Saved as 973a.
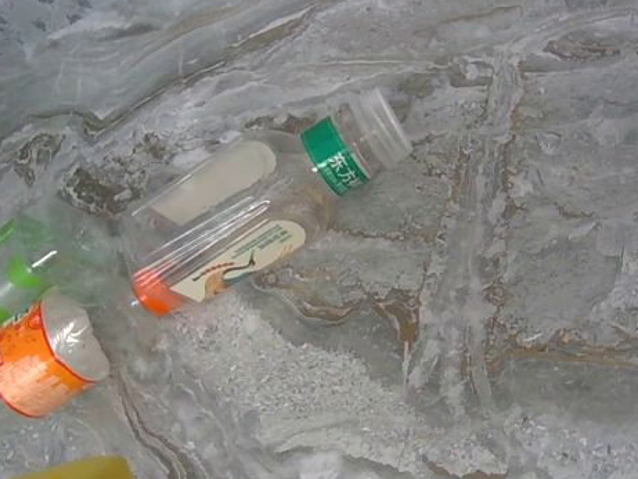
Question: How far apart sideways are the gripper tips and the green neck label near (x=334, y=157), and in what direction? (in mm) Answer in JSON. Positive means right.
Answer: {"right_mm": -31}

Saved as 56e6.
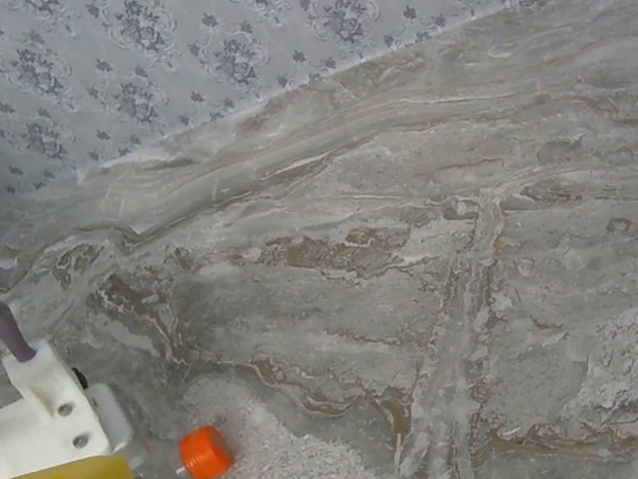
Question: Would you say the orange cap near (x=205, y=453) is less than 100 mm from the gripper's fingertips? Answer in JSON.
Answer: {"answer": false}

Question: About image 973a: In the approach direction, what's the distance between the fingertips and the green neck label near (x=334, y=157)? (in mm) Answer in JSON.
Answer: {"answer_mm": 203}

